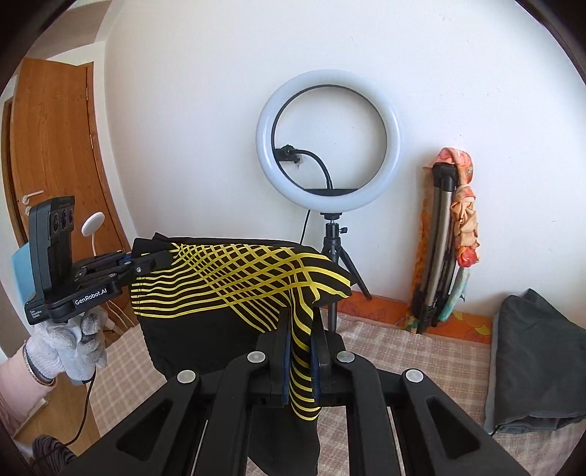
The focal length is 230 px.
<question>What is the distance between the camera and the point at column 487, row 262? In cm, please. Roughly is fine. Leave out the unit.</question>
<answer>31</answer>
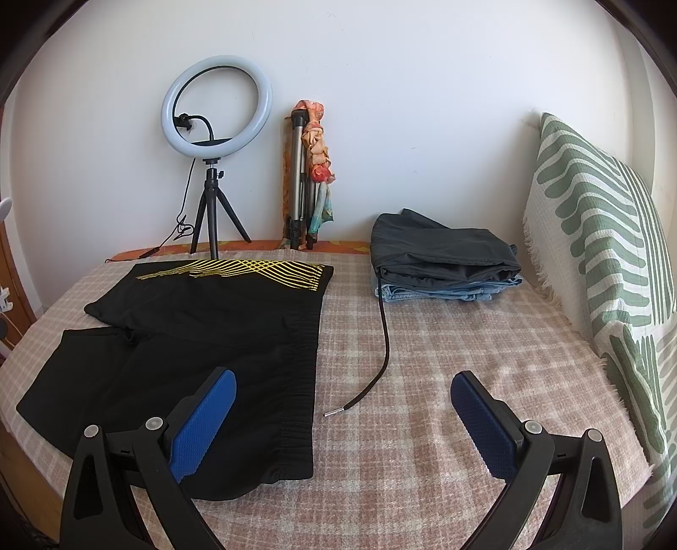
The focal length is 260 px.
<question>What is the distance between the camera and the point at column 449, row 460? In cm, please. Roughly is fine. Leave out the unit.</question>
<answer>18</answer>
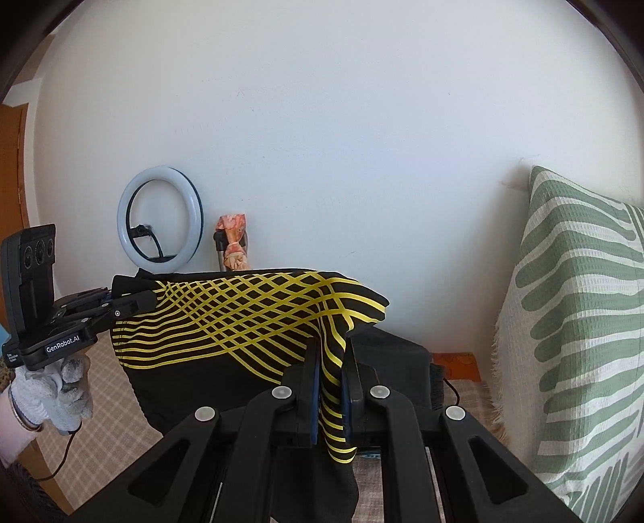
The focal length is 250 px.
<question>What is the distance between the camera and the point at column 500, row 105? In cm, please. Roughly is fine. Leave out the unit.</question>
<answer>26</answer>
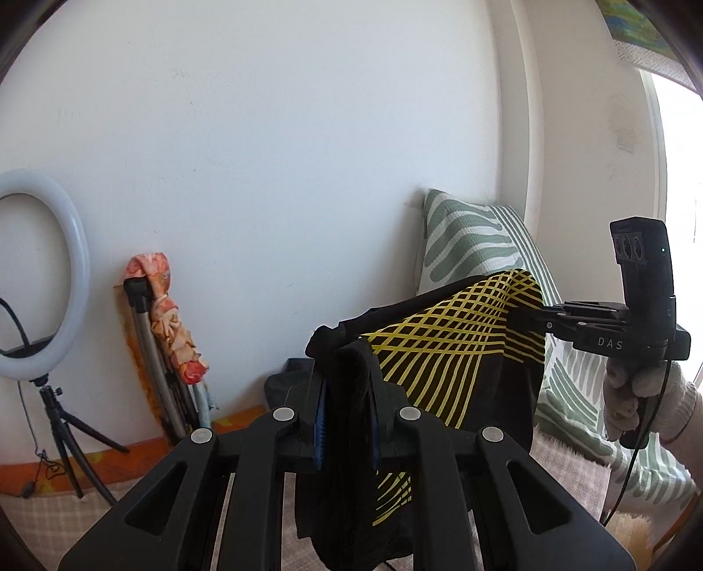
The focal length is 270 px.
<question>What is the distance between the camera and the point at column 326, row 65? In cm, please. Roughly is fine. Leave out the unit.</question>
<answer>35</answer>
